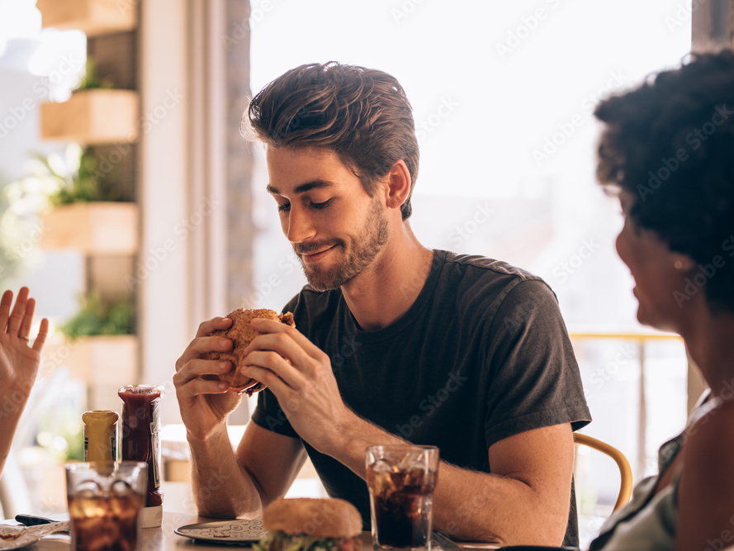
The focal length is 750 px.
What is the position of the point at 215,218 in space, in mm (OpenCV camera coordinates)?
(-779, -292, 3838)

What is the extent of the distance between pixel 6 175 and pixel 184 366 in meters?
5.37

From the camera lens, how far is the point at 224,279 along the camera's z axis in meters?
3.86

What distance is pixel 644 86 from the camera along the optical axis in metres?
0.90

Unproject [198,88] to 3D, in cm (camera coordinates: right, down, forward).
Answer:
(-86, -95, 382)

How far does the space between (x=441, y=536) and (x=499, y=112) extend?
245cm

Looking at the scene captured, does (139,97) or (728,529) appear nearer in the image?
(728,529)

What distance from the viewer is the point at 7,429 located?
145 cm

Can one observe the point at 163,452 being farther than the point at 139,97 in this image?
No

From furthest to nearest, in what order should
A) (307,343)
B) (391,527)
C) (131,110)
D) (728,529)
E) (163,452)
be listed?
(131,110), (163,452), (307,343), (391,527), (728,529)

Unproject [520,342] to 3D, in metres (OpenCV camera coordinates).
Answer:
(0.30, 0.13, 1.45)

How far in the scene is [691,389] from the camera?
2.62 m

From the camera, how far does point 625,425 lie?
147 inches

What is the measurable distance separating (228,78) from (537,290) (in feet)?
8.86

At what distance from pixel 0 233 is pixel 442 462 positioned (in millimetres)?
6408

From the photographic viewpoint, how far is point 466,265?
169 centimetres

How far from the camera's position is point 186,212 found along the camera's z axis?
12.6ft

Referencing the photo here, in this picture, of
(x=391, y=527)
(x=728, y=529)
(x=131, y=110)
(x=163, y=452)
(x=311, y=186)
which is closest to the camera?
(x=728, y=529)

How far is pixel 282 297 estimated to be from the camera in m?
3.90

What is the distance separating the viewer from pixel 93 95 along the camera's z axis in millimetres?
3613

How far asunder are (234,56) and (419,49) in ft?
3.26

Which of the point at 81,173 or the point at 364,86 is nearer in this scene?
the point at 364,86

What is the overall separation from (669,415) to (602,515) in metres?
0.62
